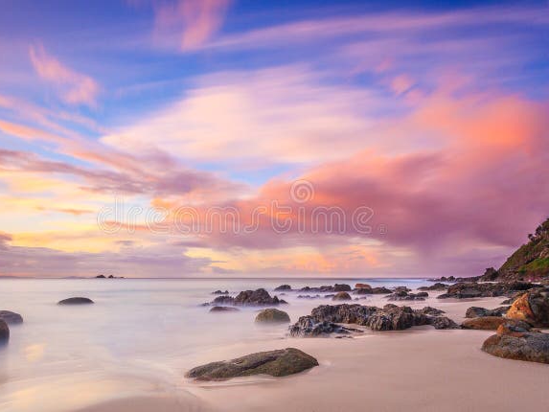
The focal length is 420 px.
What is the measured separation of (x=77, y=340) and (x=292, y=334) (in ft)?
22.4

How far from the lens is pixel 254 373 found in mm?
6220

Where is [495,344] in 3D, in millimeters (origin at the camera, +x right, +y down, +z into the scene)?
(3707, 2340, 7355)

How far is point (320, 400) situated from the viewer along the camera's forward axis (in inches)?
192

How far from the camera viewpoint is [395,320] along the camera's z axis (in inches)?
468

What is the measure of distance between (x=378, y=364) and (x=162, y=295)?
122ft

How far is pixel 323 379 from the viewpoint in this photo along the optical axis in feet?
19.1

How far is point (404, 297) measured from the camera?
30.9 meters

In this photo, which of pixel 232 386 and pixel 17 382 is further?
pixel 17 382

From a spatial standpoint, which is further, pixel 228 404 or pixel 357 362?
pixel 357 362

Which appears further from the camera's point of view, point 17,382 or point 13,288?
point 13,288

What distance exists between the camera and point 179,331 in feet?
49.0

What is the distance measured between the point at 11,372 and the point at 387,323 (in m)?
9.29

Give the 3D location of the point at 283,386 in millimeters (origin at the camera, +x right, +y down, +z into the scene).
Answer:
(102, 2374, 5504)

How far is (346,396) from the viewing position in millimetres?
5041

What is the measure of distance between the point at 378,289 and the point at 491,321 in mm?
34636

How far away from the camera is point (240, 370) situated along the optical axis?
6.29 metres

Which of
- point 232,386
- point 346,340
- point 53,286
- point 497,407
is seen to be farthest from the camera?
point 53,286

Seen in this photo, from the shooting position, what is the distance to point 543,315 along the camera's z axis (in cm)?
1107

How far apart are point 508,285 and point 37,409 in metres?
32.0

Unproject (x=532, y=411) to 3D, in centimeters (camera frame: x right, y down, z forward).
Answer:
(260, 209, 446)

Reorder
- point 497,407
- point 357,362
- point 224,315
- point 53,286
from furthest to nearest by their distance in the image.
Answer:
point 53,286 > point 224,315 > point 357,362 > point 497,407

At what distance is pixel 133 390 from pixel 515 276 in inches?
2087
